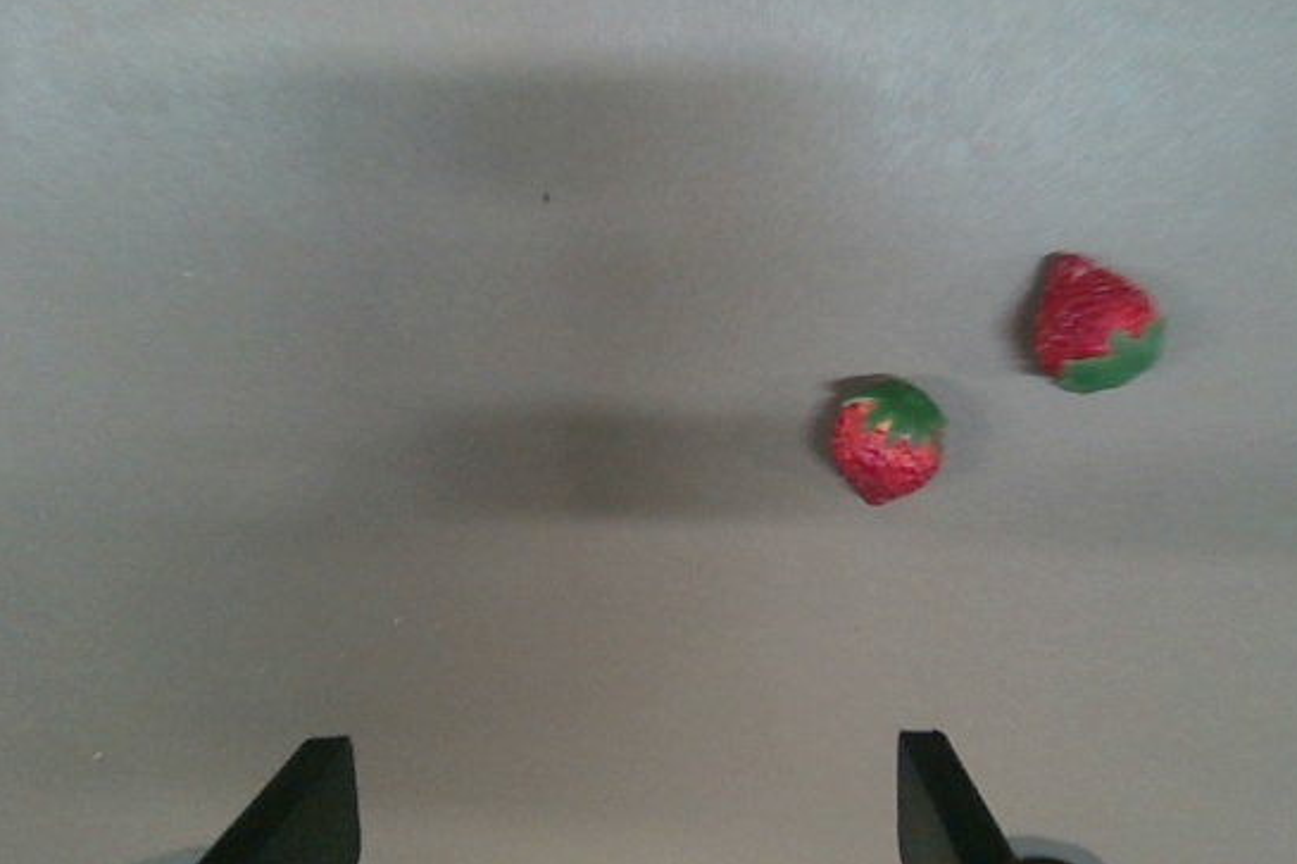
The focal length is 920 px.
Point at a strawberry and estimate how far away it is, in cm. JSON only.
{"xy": [1098, 332], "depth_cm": 23.7}
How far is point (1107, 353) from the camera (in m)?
0.237
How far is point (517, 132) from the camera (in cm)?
25.9
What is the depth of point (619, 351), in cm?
27.7
